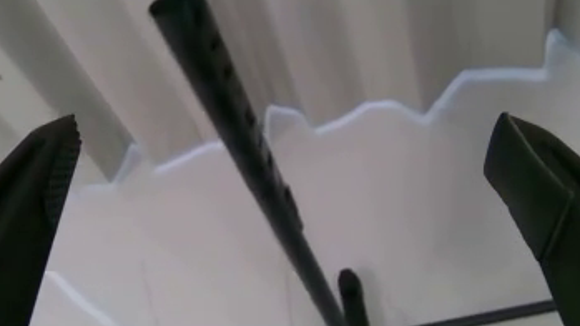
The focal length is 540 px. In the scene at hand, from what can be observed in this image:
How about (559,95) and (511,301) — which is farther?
(559,95)

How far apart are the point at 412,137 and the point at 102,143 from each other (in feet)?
2.142

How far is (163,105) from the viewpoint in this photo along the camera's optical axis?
1048 millimetres

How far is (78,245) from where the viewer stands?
1.157 m

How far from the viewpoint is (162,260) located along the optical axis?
1092mm

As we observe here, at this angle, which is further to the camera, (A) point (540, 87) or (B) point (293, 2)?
(A) point (540, 87)

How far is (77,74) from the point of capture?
97.4 cm

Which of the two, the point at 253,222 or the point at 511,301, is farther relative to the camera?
the point at 253,222

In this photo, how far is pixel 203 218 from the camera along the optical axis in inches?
44.19

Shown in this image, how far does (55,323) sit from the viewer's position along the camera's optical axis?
106.0 cm

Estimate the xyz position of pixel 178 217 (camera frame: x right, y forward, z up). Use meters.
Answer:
(-0.241, 1.139, -0.116)

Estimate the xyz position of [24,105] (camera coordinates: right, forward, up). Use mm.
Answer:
(-514, 991, 110)

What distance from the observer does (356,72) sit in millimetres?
1053

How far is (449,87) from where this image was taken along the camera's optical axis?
3.659 ft

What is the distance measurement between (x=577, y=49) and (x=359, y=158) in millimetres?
473

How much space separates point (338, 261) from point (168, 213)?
38.4 cm

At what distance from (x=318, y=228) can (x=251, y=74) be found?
1.069 ft

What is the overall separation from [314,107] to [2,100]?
610 mm

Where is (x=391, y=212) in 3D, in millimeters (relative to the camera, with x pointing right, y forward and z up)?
(187, 1039, -92)

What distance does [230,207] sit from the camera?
112.3 centimetres
